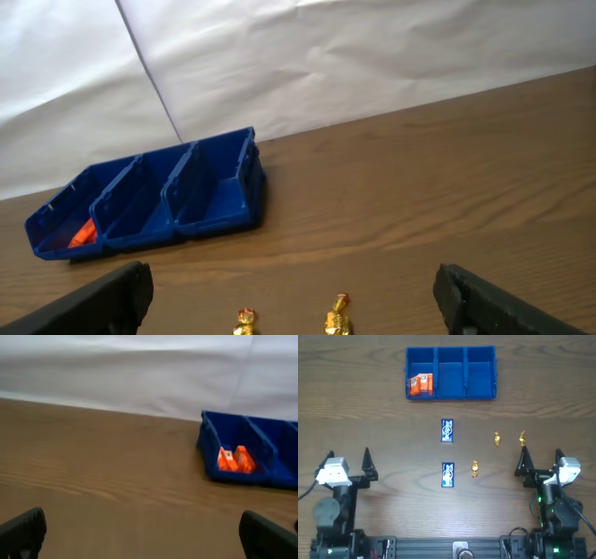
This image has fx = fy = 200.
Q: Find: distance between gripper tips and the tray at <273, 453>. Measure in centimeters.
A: About 33.3 cm.
